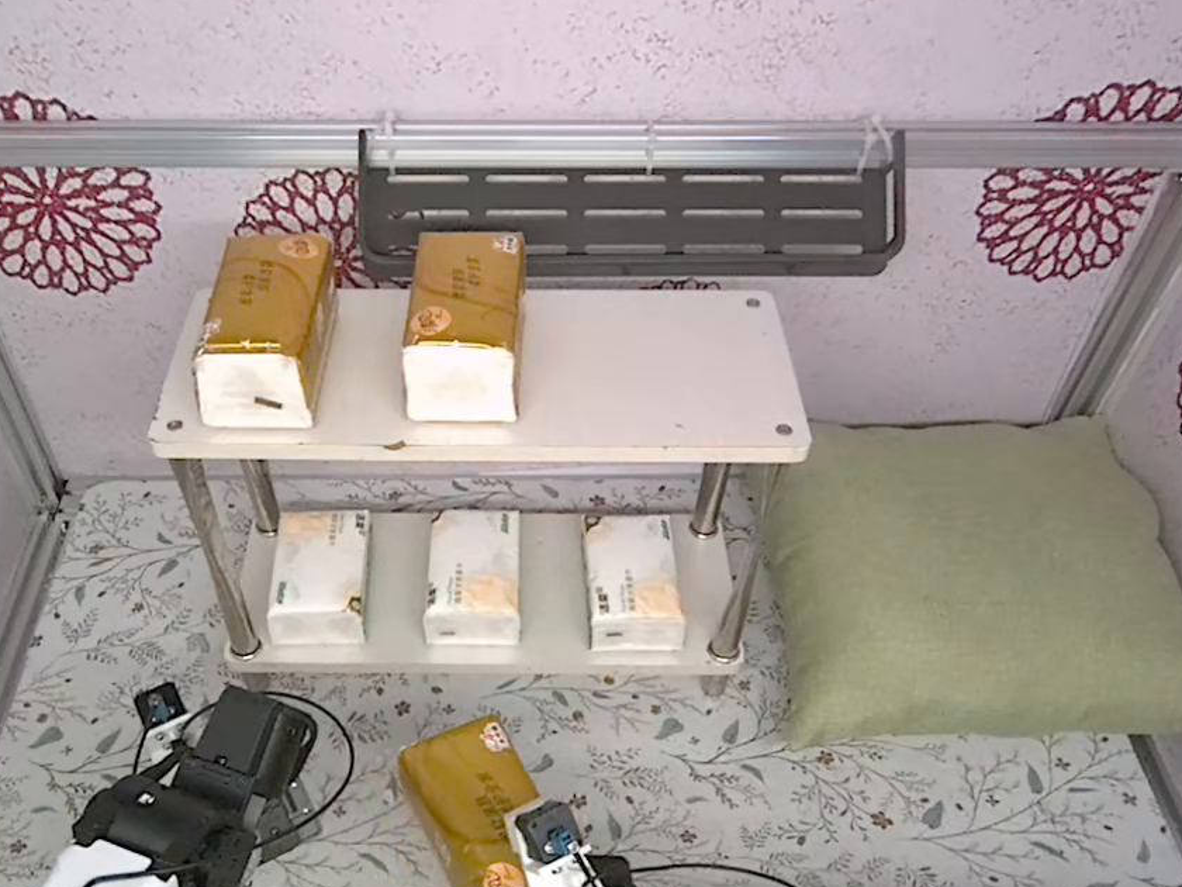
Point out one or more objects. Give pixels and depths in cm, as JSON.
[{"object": "white two-tier shelf", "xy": [590, 532], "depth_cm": 103.9}, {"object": "green cushion", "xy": [1016, 579], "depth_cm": 97.4}]
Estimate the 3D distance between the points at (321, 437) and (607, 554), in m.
0.348
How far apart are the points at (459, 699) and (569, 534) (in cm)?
19.9
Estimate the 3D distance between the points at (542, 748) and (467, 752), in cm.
23.5
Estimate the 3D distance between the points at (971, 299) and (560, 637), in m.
0.581
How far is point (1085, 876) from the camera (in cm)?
93.2
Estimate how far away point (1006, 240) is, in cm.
106.2
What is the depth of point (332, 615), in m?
0.976
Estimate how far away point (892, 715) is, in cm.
93.9
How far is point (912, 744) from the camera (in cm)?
101.2
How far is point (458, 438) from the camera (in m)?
0.786
